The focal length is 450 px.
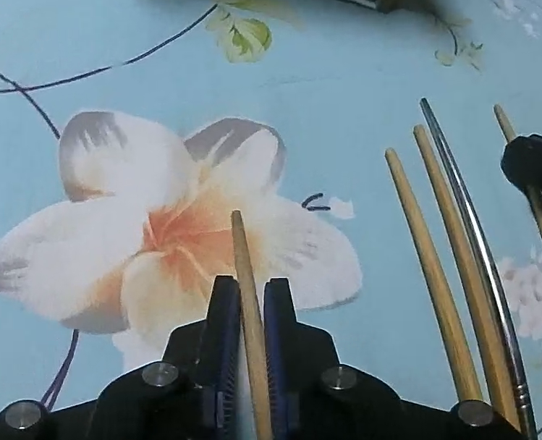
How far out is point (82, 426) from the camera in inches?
2.81

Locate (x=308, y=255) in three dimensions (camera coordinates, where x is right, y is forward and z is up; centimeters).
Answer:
(1.2, 14.1, -1.1)

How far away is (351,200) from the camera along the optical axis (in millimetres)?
154

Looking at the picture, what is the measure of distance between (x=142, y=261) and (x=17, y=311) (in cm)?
4.1

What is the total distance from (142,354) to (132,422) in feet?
0.16

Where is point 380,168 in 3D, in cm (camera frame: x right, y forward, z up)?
(4.1, 16.2, 1.9)

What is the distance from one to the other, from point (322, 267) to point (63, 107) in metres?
0.11

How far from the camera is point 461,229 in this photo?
6.19 inches

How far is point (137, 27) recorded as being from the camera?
0.555 ft

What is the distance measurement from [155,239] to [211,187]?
26 mm

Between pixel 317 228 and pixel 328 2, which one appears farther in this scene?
pixel 328 2

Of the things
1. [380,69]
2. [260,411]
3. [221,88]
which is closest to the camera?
[260,411]

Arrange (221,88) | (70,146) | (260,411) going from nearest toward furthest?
(260,411) < (70,146) < (221,88)

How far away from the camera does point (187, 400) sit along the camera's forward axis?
77 millimetres

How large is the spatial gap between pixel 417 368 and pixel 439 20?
0.607ft

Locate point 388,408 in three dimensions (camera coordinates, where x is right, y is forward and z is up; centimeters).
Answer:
(2.1, 7.3, -3.4)

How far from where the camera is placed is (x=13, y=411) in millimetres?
67

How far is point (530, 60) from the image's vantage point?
224mm

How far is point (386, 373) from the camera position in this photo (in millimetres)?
129

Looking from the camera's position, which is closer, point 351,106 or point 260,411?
point 260,411

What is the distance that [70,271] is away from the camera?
0.12 m

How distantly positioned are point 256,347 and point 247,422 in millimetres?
22

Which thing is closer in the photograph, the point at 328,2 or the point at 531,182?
the point at 531,182
